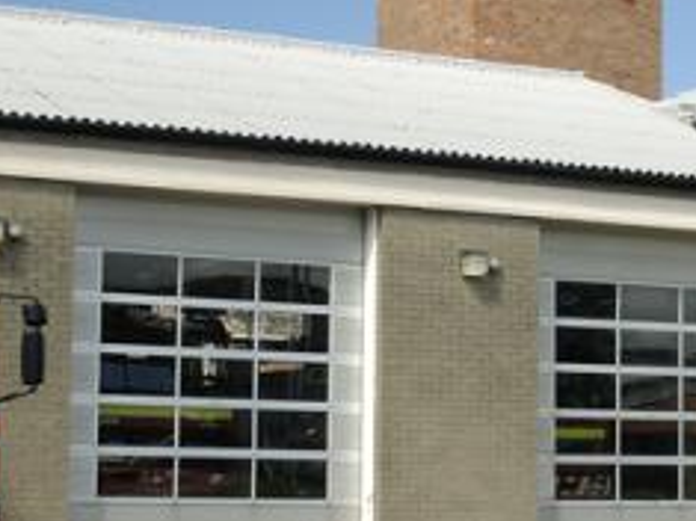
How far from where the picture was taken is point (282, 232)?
23373 mm

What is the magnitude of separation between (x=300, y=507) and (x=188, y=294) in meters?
2.62

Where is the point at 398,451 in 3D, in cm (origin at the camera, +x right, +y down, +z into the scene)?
(55, 207, 2345)

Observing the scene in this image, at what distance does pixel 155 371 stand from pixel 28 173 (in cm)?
249

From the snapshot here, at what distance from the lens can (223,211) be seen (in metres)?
23.1

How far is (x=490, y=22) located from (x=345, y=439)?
58.7ft

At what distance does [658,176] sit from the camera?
25.2 meters

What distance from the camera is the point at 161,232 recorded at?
2269cm

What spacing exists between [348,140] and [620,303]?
431 centimetres

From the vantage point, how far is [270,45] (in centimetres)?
2912

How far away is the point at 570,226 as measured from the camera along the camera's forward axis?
25109 millimetres

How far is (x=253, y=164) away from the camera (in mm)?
22881

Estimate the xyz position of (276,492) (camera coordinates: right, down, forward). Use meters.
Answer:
(-0.76, 2.49, 23.14)

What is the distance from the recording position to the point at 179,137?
73.6ft

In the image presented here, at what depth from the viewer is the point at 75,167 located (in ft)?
71.8

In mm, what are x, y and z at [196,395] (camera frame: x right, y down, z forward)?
(-1579, 1413, 22726)

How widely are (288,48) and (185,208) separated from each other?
22.4 feet

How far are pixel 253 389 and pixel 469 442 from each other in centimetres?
255
